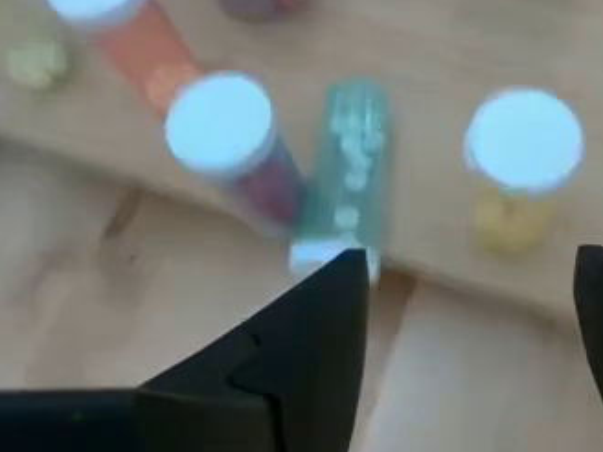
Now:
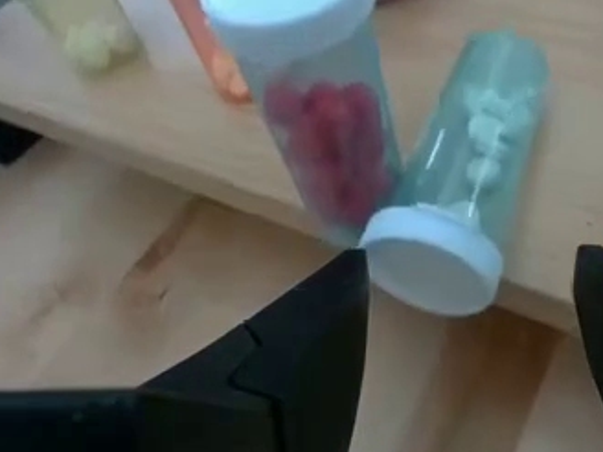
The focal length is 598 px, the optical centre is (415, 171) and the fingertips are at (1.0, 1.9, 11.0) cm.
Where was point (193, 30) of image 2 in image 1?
[129, 76]
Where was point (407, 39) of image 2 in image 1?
[295, 49]
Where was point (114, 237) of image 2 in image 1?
[79, 210]
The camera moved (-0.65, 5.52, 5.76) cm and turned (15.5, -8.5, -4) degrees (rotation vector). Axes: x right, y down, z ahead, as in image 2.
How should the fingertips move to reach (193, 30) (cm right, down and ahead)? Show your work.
In image 1: (129, 76)
Lens distortion: small
Corrected for the turn = (129, 76) rotated by (-15.5, 8.5, 4) degrees = (235, 224)
Parallax in y = 224 - 30 = 194 px
Pixels from centre = 224 - 171 = 53 px
Depth = (focal length · move down - pixels from centre · move ahead) / parallax = (598 · 5.52 - 53 · 5.76) / 194 = (3300.96 - 305.28) / 194 = 2995.68 / 194 = 15.4 cm
Right of the camera = (x - centre x) · depth / focal length = (193 - 415) · 15.4 / 598 = -5.7 cm
Down from the camera = (y - centre y) · depth / focal length = (30 - 171) · 15.4 / 598 = -3.6 cm
From the fingertips = (right, down, depth) - fingertips = (-5.7, -3.6, 15.4) - (1.0, 1.9, 11.0) = (-6.7, -5.5, 4.4) cm
Between the fingers? no
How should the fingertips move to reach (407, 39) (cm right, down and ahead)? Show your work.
In image 1: (295, 49)
Lens distortion: small
Corrected for the turn = (295, 49) rotated by (-15.5, 8.5, 4) degrees = (390, 209)
Parallax in y = 209 - 39 = 170 px
Pixels from centre = 209 - 171 = 38 px
Depth = (focal length · move down - pixels from centre · move ahead) / parallax = (598 · 5.52 - 38 · 5.76) / 170 = (3300.96 - 218.88) / 170 = 3082.08 / 170 = 18.1 cm
Right of the camera = (x - centre x) · depth / focal length = (407 - 415) · 18.1 / 598 = -0.2 cm
Down from the camera = (y - centre y) · depth / focal length = (39 - 171) · 18.1 / 598 = -4.0 cm
From the fingertips = (right, down, depth) - fingertips = (-0.2, -4.0, 18.1) - (1.0, 1.9, 11.0) = (-1.2, -5.9, 7.1) cm
Between the fingers? no
